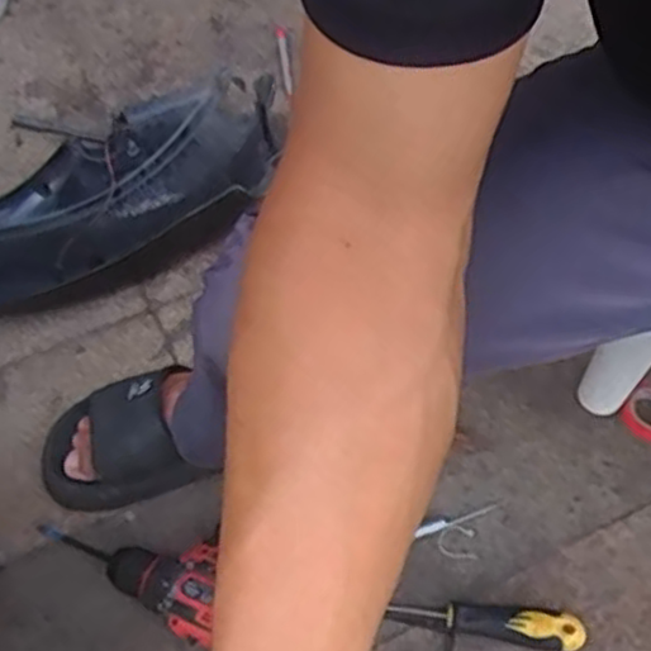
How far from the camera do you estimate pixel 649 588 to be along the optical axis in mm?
739

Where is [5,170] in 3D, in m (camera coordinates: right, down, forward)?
(-0.374, -0.181, 0.939)

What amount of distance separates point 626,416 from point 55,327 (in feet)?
1.890

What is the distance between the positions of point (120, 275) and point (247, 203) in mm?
159

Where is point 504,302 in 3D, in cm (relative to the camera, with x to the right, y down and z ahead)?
(8.4, -1.1, 39.8)

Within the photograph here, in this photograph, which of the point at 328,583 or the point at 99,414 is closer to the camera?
the point at 328,583

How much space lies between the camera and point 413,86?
0.258 meters

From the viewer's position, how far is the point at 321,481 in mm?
283

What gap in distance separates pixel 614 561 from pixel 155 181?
0.620 metres

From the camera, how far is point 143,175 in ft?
3.102

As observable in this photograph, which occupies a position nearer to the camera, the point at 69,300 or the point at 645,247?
the point at 645,247

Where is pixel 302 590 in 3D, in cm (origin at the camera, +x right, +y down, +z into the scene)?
(-0.8, 8.9, 28.0)

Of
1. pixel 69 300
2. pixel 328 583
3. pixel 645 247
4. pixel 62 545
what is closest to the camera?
pixel 328 583

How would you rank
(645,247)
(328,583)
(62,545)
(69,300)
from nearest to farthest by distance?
(328,583), (645,247), (62,545), (69,300)

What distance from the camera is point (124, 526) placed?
0.745m

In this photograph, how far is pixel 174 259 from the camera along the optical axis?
892mm

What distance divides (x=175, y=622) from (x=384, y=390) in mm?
450

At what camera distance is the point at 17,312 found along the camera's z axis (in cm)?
82.7

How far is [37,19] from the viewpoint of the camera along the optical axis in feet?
3.637

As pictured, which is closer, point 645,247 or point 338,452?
point 338,452

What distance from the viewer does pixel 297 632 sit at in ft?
0.910

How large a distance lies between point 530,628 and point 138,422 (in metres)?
0.370

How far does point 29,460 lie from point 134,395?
0.424ft
